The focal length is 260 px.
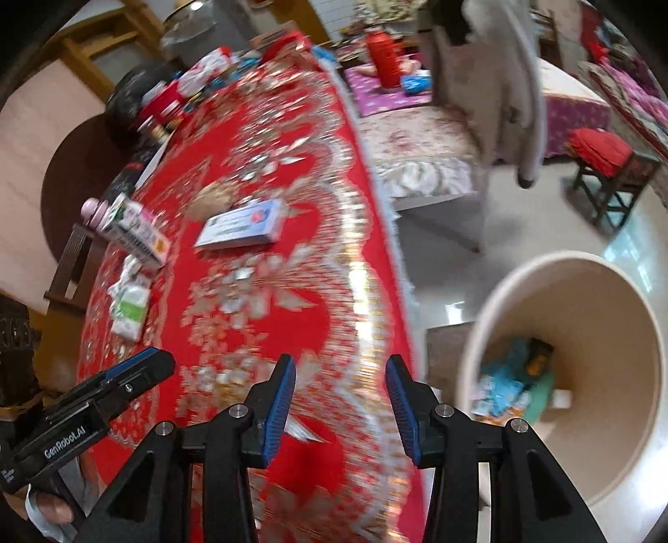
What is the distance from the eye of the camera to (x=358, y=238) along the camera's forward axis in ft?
0.71

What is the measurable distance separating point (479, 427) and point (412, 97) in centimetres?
117.8

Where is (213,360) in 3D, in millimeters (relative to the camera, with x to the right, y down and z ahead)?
(-116, 61, 222)

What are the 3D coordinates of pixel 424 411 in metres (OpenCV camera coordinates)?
(0.030, 0.039, 0.078)

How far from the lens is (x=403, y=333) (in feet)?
0.63

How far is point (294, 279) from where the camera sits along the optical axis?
0.22m

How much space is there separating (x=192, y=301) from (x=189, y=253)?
3.41 inches

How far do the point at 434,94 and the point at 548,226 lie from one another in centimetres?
74.8

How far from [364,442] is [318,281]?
129 mm

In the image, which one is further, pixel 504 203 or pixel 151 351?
pixel 504 203

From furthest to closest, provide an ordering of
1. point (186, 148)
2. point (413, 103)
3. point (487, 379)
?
point (413, 103)
point (186, 148)
point (487, 379)

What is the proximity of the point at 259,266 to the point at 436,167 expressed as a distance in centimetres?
58.7

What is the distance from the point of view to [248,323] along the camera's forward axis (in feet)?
0.73

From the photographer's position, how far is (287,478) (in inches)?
6.09

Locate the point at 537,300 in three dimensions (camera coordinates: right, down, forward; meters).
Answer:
(0.244, 0.004, 0.240)

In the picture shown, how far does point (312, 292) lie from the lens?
21.0cm

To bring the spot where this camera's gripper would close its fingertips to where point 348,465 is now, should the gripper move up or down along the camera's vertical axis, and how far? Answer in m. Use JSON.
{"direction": "down", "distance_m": 0.075}

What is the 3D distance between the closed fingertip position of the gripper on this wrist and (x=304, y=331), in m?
0.07

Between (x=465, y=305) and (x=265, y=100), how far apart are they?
0.94 m

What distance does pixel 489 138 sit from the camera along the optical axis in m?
0.49

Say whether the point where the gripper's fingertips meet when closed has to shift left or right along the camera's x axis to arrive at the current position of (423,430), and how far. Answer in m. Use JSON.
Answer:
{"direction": "right", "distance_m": 0.027}

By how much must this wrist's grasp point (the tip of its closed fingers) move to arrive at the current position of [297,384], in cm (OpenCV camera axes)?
(-2.9, 2.9, 5.3)

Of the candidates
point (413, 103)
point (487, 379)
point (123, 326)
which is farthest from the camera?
point (413, 103)

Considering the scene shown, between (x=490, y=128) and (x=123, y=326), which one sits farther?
(x=490, y=128)

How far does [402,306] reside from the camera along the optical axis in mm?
208

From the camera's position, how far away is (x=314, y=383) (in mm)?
178
